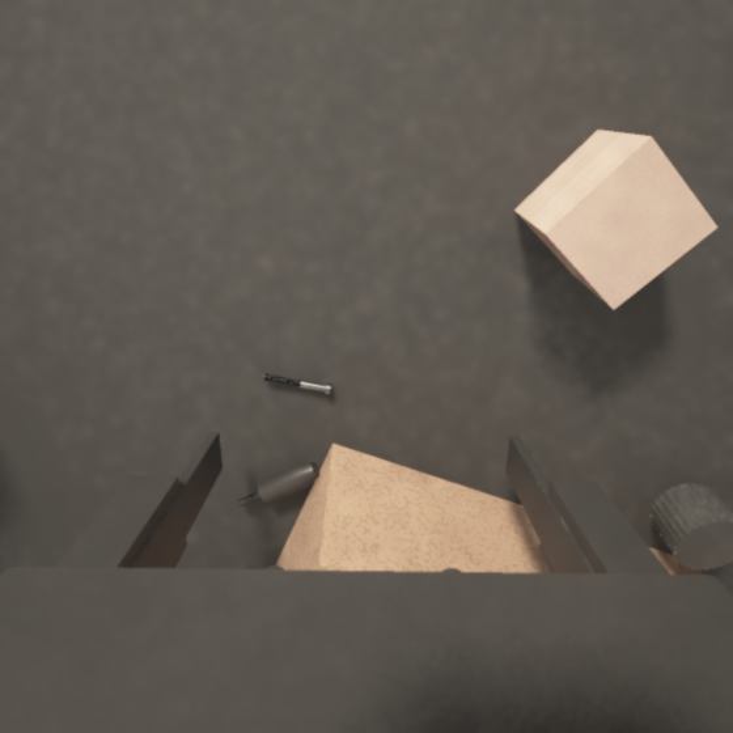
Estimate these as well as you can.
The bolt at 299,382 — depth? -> 18.7 centimetres
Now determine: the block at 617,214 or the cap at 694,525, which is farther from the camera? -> The cap
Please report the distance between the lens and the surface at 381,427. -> 20.1 centimetres
